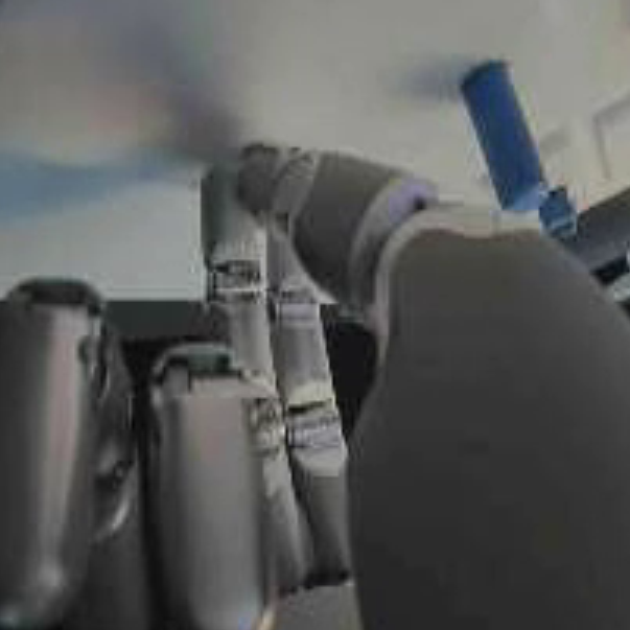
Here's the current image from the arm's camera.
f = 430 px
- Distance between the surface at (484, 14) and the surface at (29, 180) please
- 6 inches
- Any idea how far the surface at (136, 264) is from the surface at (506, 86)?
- 6 inches
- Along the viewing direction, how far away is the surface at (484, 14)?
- 4 inches
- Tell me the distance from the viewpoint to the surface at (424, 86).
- 5 inches
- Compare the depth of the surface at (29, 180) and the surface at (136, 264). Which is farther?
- The surface at (136, 264)
